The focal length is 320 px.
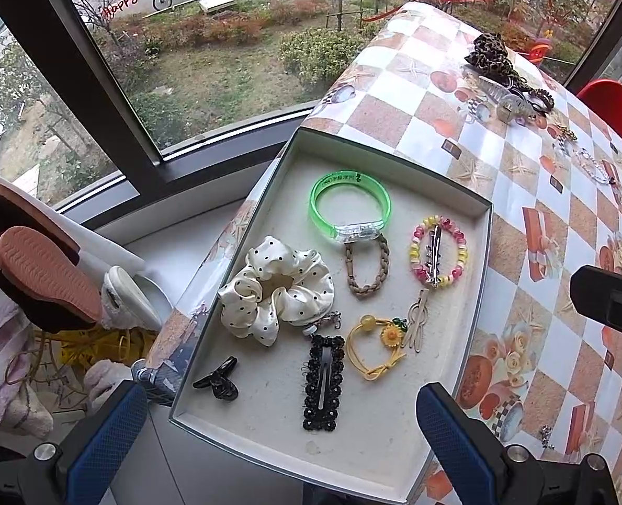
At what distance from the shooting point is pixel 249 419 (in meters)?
0.243

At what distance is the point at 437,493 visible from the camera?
8.91 inches

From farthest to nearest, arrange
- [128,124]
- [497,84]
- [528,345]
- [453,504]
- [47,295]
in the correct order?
[128,124], [497,84], [47,295], [528,345], [453,504]

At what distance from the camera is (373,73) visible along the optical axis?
39.1 centimetres

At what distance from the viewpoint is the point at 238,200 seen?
0.948m

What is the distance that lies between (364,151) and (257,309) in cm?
18.3

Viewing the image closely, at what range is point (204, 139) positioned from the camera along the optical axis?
31.76 inches

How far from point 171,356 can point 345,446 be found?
0.580 ft

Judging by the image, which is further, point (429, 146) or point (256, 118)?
point (256, 118)

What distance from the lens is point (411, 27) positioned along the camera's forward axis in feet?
1.478

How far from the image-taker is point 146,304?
663 mm

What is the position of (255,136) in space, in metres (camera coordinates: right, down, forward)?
(-0.141, -0.309, 0.808)

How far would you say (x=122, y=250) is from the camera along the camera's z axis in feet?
2.415

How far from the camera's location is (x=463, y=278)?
0.296 m

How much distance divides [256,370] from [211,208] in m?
0.758

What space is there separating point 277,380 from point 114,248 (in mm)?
656

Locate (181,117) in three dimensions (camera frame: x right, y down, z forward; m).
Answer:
(-0.425, -0.473, 0.968)

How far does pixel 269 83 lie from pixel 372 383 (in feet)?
3.514

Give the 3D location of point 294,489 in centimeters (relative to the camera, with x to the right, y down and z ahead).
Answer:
(-2.9, 61.7, 68.2)

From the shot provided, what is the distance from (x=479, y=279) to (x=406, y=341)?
91 millimetres

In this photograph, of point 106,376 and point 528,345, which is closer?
point 528,345

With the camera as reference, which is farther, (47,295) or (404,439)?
(47,295)

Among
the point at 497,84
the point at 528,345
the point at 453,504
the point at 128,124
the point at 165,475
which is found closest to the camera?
the point at 453,504
